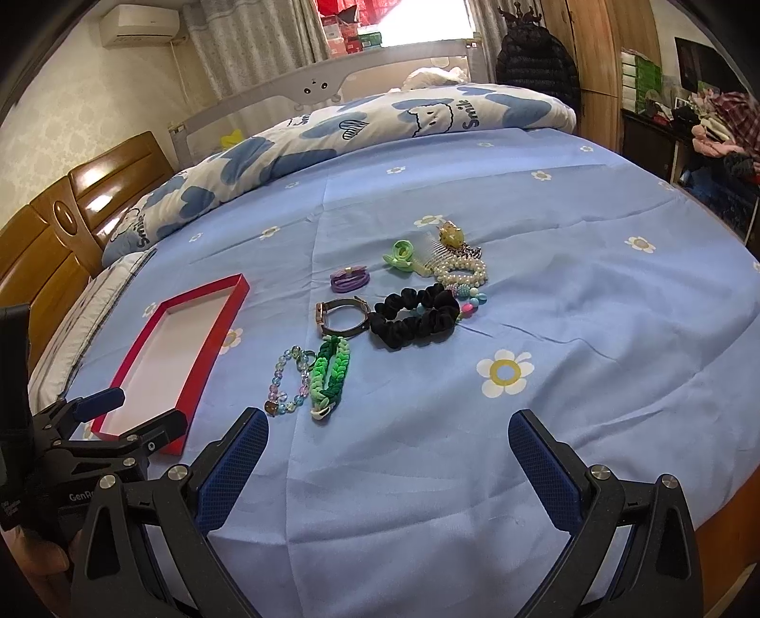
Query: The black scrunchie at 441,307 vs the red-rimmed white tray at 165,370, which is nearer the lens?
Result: black scrunchie
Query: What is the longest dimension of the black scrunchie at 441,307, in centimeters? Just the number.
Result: 8.6
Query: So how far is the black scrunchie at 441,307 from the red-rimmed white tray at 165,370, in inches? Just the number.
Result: 15.1
